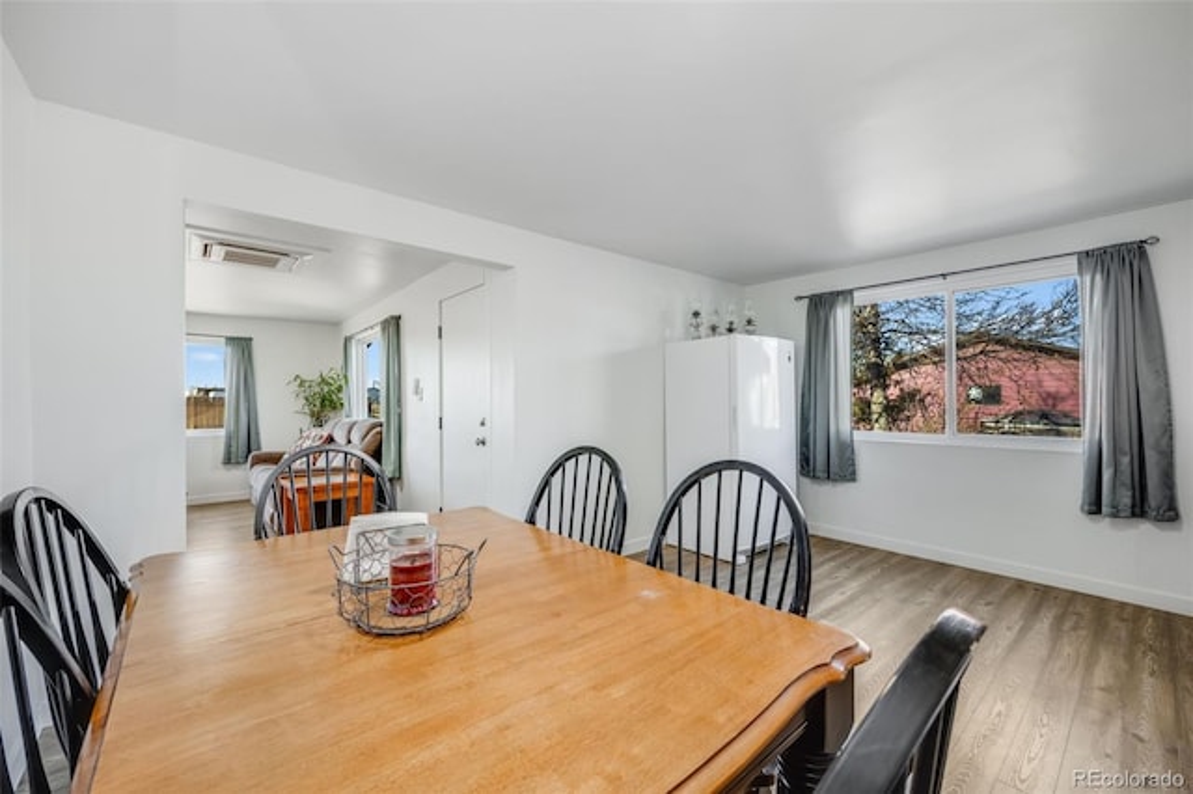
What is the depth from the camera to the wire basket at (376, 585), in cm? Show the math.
Edge pixels: (328, 549), (483, 549)
Real size parallel to the image plane ≈ 32.2 cm
Apparent size = 483 - 328 = 155 px
Focal length ≈ 520 px
Distance = focal length * real size / apparent size = 520 * 32.2 / 155 = 108.0 cm
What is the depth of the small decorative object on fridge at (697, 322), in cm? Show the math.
Edge pixels: (696, 301), (696, 339)
Real size parallel to the image plane ≈ 31.6 cm
Apparent size = 339 - 301 = 38 px
Distance = focal length * real size / apparent size = 520 * 31.6 / 38 = 432.4 cm
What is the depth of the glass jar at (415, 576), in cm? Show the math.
Edge pixels: (412, 524), (412, 616)
Real size parallel to the image plane ≈ 18.4 cm
Apparent size = 616 - 524 = 92 px
Distance = focal length * real size / apparent size = 520 * 18.4 / 92 = 104.0 cm
